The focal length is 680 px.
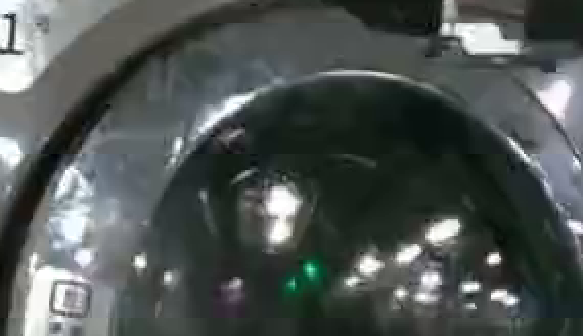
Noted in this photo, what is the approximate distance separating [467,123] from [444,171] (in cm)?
4.3

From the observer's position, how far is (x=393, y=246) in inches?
22.73

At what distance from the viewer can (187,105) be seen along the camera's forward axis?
52.7cm

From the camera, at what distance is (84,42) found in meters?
0.50

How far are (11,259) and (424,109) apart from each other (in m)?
0.36

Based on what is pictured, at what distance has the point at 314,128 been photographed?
1.899ft

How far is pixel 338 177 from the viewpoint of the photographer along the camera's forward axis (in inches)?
23.11

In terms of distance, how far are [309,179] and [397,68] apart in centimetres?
11.7

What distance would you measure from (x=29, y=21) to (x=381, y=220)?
0.32m

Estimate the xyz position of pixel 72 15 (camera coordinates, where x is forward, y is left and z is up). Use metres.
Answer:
(0.499, 0.164, 0.114)

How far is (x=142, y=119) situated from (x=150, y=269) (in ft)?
0.37

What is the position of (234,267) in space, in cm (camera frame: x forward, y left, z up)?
(53.6, 4.6, -7.9)

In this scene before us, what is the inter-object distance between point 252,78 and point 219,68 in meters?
0.03

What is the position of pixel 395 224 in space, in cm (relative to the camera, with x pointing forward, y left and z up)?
(58.7, -8.5, -4.9)

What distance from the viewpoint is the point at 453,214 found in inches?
23.68

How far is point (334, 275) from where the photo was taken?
1.829 feet

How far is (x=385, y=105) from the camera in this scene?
593 mm

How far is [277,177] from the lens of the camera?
567mm
